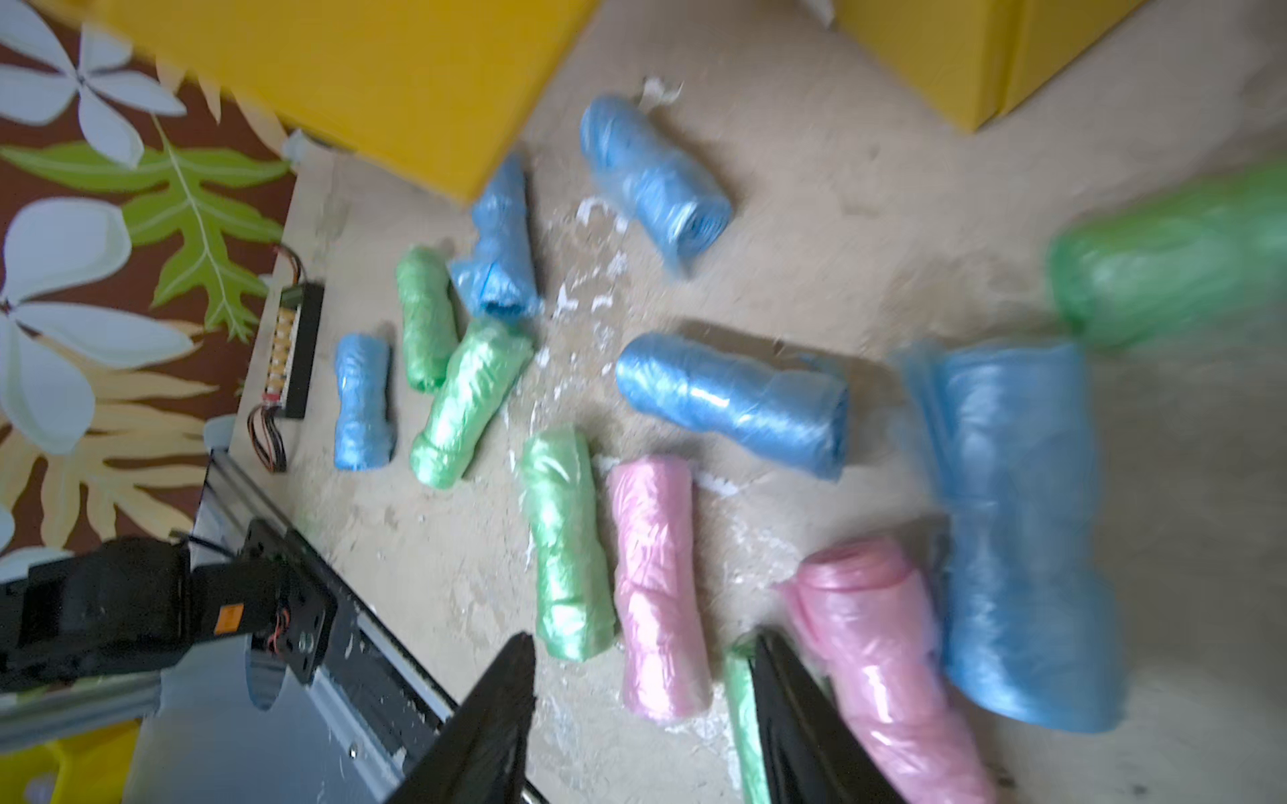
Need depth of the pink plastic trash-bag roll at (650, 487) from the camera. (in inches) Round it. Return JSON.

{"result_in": 8}

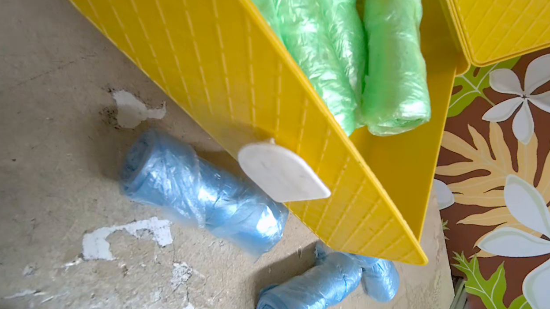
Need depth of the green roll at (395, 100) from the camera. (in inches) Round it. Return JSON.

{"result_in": 6}

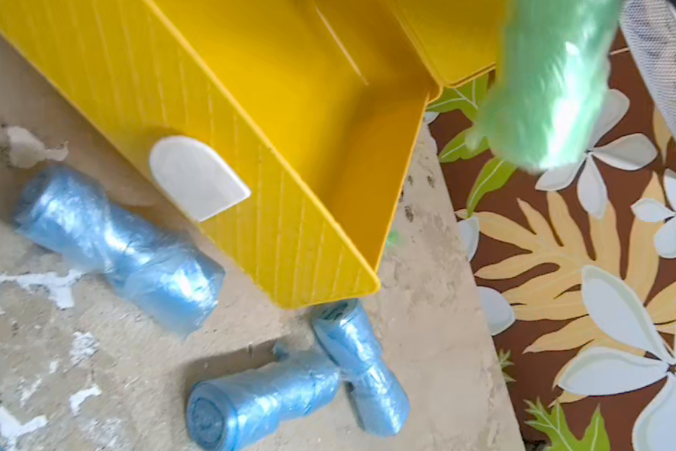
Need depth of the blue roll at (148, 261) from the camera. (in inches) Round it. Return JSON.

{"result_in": 10}

